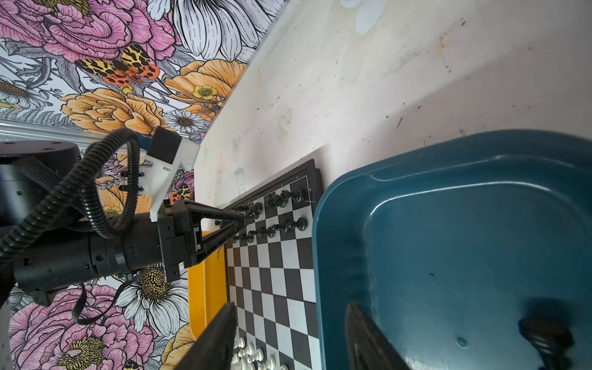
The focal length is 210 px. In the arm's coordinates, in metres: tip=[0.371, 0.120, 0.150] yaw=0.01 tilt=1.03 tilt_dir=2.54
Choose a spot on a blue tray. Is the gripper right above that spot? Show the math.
Blue tray: pixel (451, 232)
Going straight down, the gripper lands at: (415, 264)
Gap right in the image ≈ 0.025 m
Gap up in the image ≈ 0.029 m
Image right, in the arm's axes = (cos(yaw), sin(yaw)) = (cos(0.01), sin(0.01)) = (1.000, 0.010)
Image up, in the arm's axes = (-sin(yaw), cos(yaw)) = (-0.010, 1.000)
Move = gap right × image right + gap up × image up = 0.025 × (1.000, 0.010) + 0.029 × (-0.010, 1.000) = (0.025, 0.029) m
New position = tip + move = (0.371, 0.120) + (0.025, 0.029) = (0.396, 0.149) m
Distance to move = √(0.025² + 0.029²) = 0.038 m
Lined up (within 0.02 m)? 0.038 ≥ 0.02, so no
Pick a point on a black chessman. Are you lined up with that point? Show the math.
Black chessman: pixel (297, 195)
Going straight down, the gripper lands at: (415, 264)
Gap right in the image ≈ -0.125 m
Gap up in the image ≈ 0.058 m
Image right, in the arm's axes = (cos(yaw), sin(yaw)) = (cos(0.01), sin(0.01)) = (1.000, 0.010)
Image up, in the arm's axes = (-sin(yaw), cos(yaw)) = (-0.010, 1.000)
Move = gap right × image right + gap up × image up = -0.125 × (1.000, 0.010) + 0.058 × (-0.010, 1.000) = (-0.126, 0.057) m
New position = tip + move = (0.371, 0.120) + (-0.126, 0.057) = (0.245, 0.177) m
Distance to move = √((-0.126)² + 0.057²) = 0.138 m
Lined up (within 0.02 m)? 0.138 ≥ 0.02, so no
